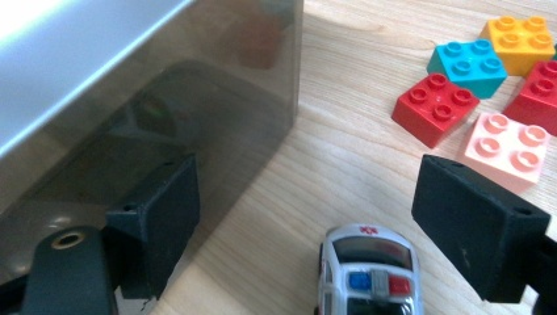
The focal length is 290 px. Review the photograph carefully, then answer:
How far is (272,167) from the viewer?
171 mm

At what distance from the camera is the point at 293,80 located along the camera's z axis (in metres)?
0.156

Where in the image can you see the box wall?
[163, 85]

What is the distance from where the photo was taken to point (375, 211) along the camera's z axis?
0.494ft

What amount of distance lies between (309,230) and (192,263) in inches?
2.49

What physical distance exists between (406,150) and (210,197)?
4.49 inches

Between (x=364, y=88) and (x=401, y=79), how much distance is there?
0.026 m

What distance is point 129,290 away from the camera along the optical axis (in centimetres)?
6.5

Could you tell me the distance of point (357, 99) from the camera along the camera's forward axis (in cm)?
19.0

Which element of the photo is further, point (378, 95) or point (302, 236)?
point (378, 95)

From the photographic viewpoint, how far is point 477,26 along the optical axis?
21.2 centimetres

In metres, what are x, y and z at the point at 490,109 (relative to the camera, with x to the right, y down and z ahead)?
(0.131, -0.029, 0.174)

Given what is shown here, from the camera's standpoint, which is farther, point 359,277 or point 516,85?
point 516,85

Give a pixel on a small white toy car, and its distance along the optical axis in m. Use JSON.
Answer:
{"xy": [368, 269], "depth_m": 0.102}

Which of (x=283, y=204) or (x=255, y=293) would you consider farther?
(x=283, y=204)

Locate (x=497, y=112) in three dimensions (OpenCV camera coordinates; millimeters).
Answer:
(134, -27, 173)

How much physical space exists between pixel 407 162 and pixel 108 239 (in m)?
0.151

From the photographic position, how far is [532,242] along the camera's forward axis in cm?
6.1

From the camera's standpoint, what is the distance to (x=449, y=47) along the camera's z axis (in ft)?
0.587
